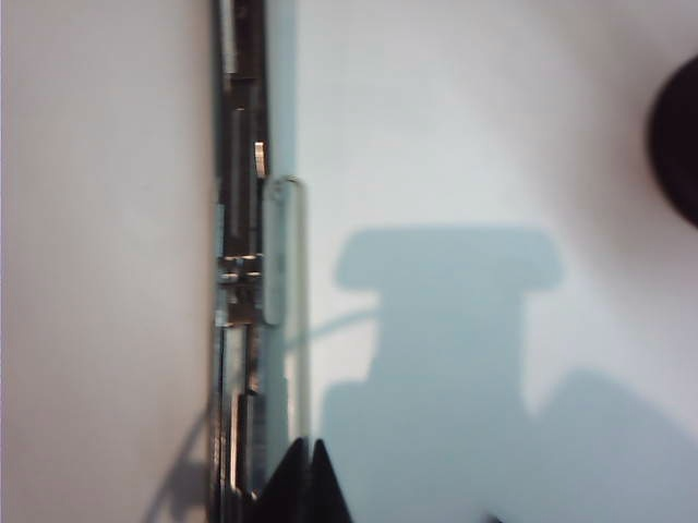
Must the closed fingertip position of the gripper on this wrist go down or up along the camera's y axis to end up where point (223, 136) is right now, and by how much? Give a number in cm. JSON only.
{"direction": "up", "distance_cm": 8.0}

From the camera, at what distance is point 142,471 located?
0.190m

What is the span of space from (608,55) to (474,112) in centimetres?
5.8

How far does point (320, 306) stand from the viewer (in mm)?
194

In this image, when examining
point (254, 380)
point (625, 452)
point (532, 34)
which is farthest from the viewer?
point (532, 34)

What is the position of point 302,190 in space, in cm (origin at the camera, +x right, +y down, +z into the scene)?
(-2.1, -2.8, 20.0)

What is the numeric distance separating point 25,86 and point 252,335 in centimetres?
15.5

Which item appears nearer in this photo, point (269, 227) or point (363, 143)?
point (269, 227)

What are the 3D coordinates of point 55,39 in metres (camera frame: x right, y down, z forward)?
(-0.131, -0.096, 0.216)

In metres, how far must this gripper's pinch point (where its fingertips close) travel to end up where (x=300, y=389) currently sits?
0.096

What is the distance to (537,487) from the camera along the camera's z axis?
18.2 cm

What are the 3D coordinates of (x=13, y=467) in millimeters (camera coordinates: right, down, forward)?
(-133, 81, 193)

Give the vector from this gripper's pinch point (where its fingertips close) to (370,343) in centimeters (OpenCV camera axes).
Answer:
(1.5, -0.5, 9.5)

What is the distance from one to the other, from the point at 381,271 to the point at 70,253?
0.415ft

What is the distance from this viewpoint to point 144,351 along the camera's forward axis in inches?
7.70

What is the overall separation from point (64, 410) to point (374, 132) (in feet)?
0.539

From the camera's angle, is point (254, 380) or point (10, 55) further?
point (10, 55)

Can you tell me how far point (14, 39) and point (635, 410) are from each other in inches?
11.70

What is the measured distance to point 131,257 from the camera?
0.658 feet

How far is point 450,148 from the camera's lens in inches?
7.81

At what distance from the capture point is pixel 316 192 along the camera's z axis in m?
0.199

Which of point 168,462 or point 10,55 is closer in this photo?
point 168,462

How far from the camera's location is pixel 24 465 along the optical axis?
0.193m

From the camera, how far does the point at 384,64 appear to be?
205mm

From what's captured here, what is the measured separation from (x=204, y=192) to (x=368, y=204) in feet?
0.219

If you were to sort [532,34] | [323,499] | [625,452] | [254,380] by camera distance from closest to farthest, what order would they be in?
[323,499], [254,380], [625,452], [532,34]

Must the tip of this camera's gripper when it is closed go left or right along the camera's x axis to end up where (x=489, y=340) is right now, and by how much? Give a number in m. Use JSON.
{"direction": "right", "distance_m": 0.060}
